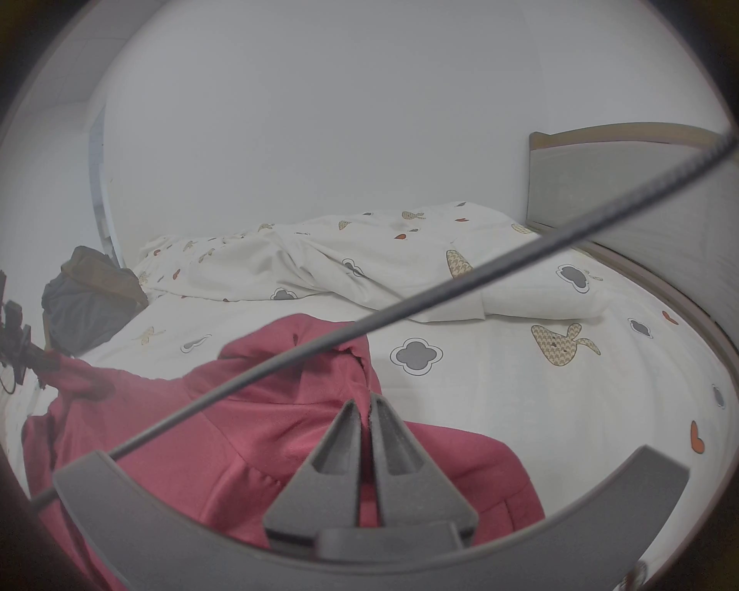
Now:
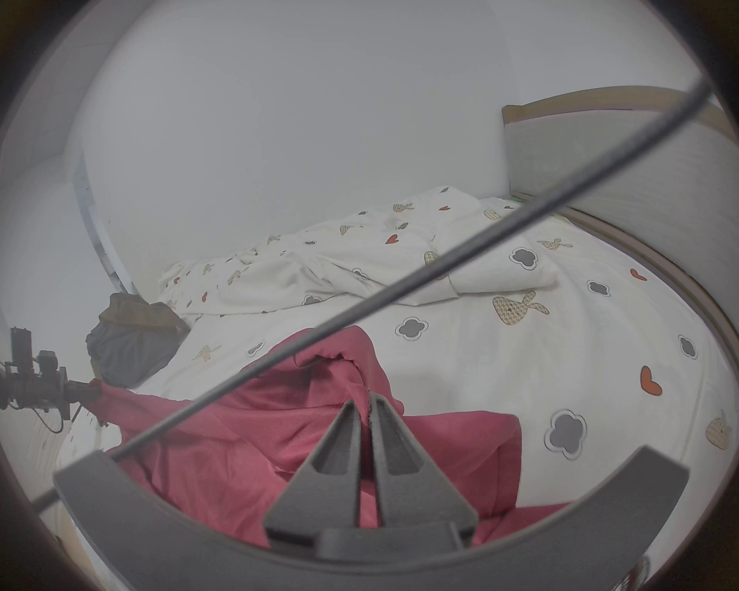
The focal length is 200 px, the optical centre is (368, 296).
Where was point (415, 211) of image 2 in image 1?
[427, 220]
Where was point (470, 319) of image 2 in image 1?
[503, 352]
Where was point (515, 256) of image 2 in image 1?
[564, 274]
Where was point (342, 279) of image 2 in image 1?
[327, 272]
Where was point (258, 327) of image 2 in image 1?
[211, 317]
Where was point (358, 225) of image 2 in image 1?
[360, 222]
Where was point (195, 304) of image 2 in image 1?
[165, 280]
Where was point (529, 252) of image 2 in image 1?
[579, 271]
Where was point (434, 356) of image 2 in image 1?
[452, 408]
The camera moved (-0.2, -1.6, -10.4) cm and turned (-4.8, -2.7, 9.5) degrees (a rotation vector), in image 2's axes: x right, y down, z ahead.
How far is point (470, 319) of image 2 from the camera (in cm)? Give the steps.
Match in image 1: (503, 352)
Lens distortion: too large to triangulate
Depth: about 26.5 cm
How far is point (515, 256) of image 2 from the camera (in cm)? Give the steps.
Match in image 1: (564, 274)
Lens distortion: too large to triangulate
Depth: about 25.9 cm
